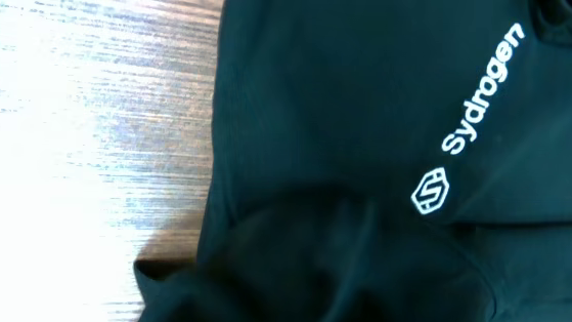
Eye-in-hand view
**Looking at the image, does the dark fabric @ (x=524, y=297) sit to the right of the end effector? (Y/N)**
Y

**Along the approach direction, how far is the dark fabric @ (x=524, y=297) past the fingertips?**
It's 0.084 m.

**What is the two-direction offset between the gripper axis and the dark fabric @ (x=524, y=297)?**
The gripper should go 0.134 m to the right and 0.082 m down.

